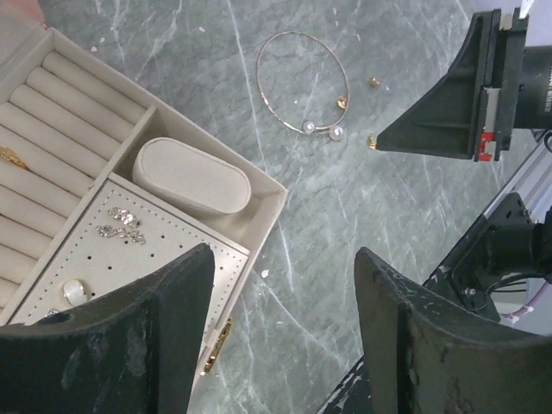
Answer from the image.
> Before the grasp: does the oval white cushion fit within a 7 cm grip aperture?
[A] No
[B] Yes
B
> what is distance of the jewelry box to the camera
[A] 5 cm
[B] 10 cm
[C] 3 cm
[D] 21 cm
D
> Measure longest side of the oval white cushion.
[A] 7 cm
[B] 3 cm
A
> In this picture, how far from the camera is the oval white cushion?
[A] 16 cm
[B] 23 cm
B
